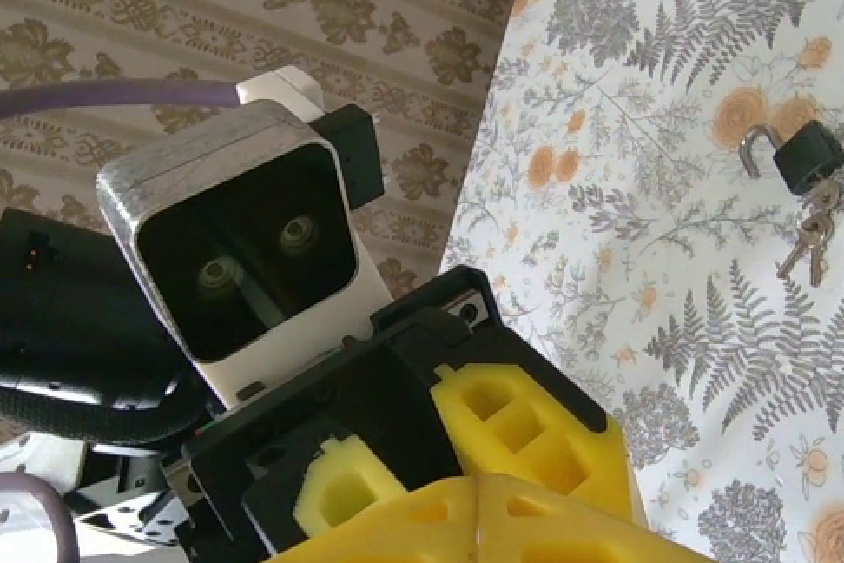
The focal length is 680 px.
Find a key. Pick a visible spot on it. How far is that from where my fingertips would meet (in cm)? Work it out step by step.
Where the fingertips would meet: at (475, 508), depth ≈ 9.3 cm
Key: at (815, 231), depth ≈ 36.4 cm
Ahead = object depth - fingertip depth = 36.4 - 9.3 = 27.1 cm
Right of the fingertips ≈ 18.7 cm
Down from the fingertips ≈ -4.5 cm
Distance = √(ahead² + right² + down²) = √(27.1² + 18.7² + (-4.5)²) = 33.2 cm
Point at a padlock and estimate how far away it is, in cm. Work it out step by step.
Position in the image: (811, 155)
Edge pixels: (790, 138), (795, 195)
Span in the image = √((795 - 790)² + (195 - 138)²) = 57 px
Actual span ≈ 3.2 cm
Distance from the camera = focal length × actual span / span in the image = 680 × 3.2 / 57 = 38.2 cm
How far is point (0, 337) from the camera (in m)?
0.183
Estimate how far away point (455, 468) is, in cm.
15.9
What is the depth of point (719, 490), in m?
0.384
